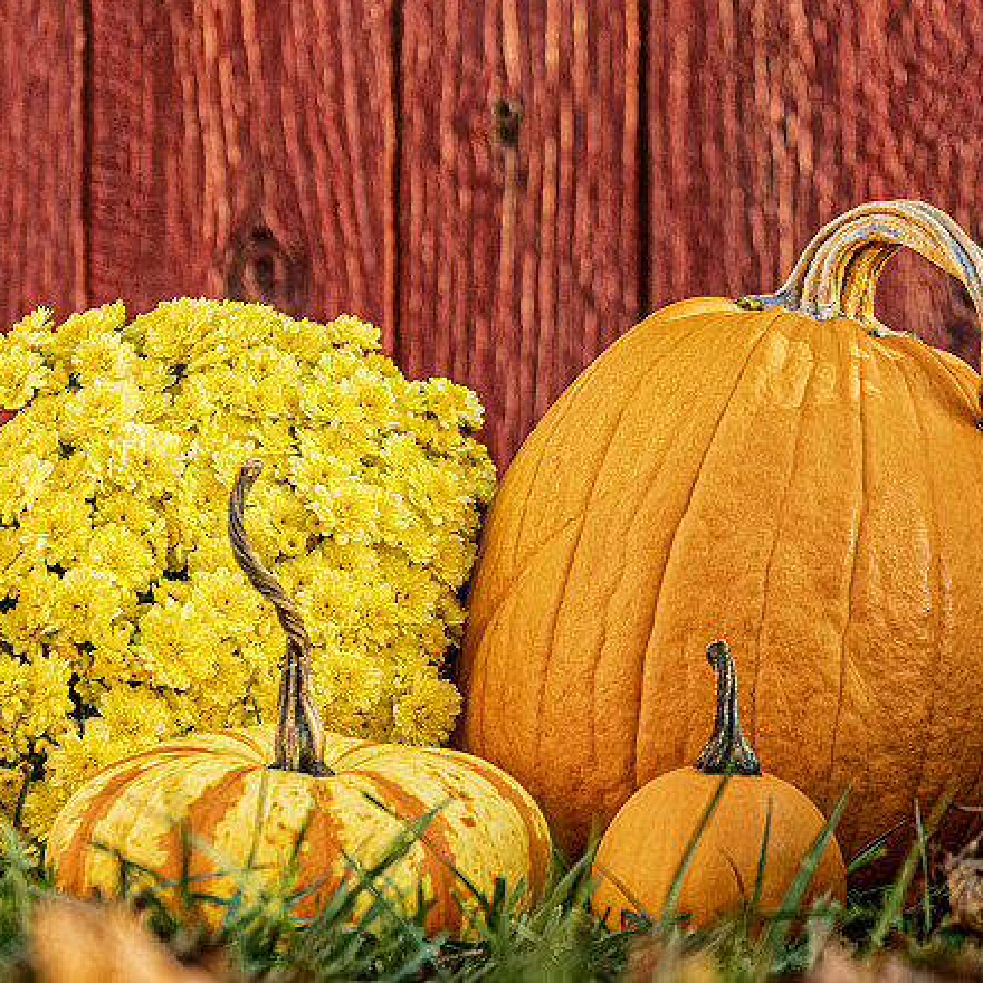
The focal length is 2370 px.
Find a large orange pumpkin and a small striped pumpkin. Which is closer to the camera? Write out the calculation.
Large orange pumpkin: pixel (771, 550), depth ≈ 114.9 cm
Small striped pumpkin: pixel (300, 807), depth ≈ 99.5 cm
Compare the depths: 99.5 < 114.9
Answer: small striped pumpkin
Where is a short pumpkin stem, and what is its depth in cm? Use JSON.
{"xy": [298, 649], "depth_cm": 101.2}
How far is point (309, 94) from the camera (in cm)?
143.3
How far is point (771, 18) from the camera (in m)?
1.436
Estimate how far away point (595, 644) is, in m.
1.156
